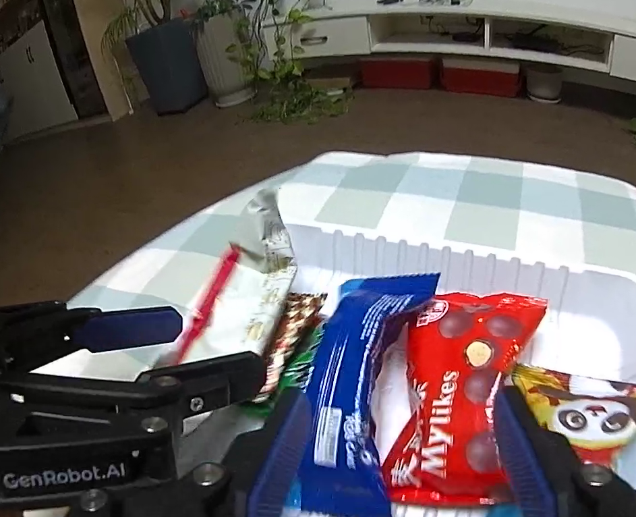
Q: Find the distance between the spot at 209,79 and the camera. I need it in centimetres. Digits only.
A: 199.9
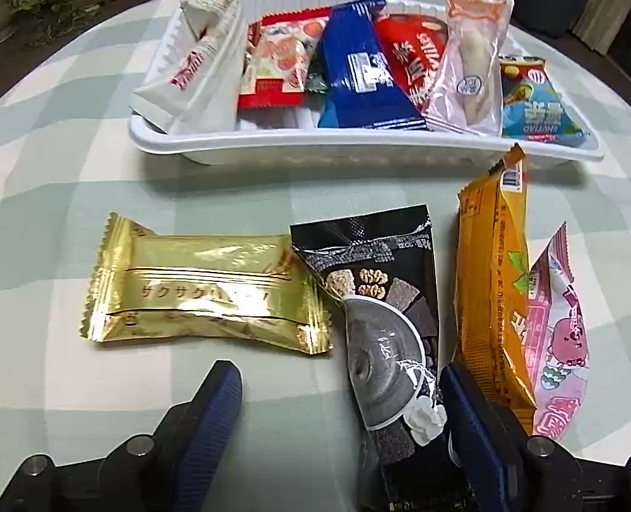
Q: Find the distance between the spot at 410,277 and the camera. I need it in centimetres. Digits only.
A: 12.1
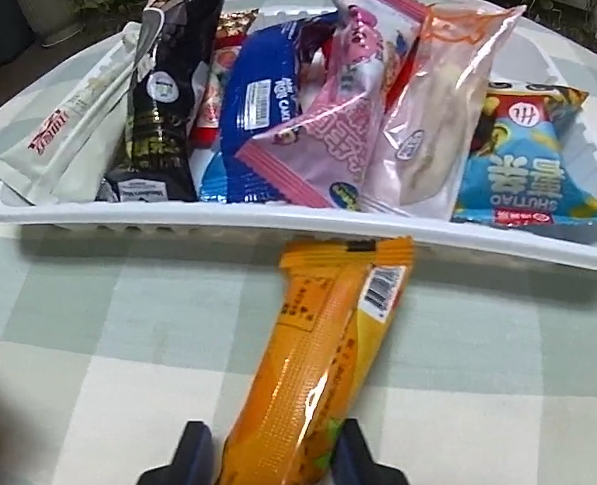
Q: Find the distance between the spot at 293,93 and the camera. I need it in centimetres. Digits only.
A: 17.7
